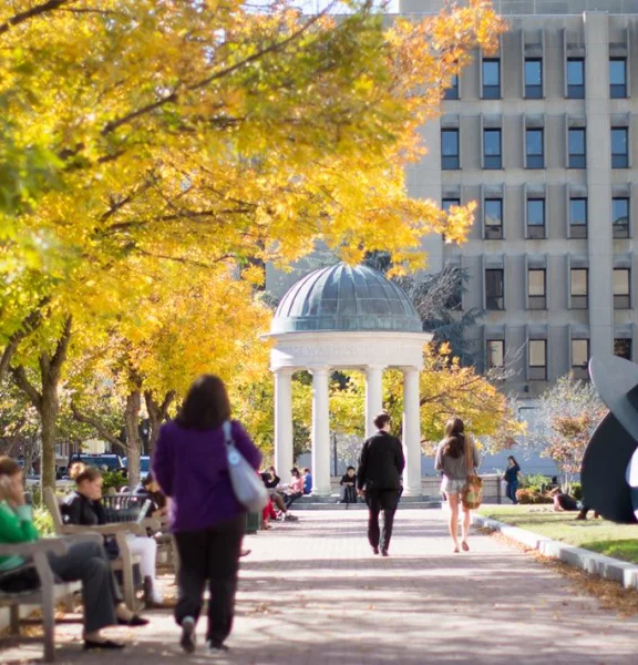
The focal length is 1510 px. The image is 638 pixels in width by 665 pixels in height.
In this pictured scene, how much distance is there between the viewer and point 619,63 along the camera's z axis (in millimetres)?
72625

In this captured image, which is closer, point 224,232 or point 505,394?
point 224,232

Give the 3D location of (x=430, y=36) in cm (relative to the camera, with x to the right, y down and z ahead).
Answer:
(121, -323, 1648)

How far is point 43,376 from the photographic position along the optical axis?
2434 cm

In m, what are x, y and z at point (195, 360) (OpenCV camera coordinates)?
(-2.60, 0.59, 31.83)

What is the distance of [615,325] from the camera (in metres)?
72.1

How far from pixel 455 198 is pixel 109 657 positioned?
6434 centimetres

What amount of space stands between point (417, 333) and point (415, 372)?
1.20m

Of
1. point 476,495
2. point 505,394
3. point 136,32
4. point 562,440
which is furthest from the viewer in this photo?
point 505,394

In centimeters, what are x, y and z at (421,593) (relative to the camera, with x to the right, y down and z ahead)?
(93, 236, 1371)

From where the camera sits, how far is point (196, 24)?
10.7 m

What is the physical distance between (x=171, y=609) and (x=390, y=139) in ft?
14.7

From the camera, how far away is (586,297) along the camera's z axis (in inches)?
2837

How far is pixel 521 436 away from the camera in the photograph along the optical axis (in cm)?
6825

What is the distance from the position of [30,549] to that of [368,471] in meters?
10.1

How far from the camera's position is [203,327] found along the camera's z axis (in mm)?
31906

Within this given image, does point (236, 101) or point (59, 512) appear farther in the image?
point (59, 512)

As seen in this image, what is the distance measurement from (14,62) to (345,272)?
37881 millimetres

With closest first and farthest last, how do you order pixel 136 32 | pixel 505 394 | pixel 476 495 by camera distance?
1. pixel 136 32
2. pixel 476 495
3. pixel 505 394

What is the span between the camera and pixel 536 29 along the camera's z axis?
236ft

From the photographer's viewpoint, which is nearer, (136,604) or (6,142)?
(6,142)

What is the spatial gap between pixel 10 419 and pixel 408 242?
50066mm

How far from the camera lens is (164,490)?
9344 millimetres
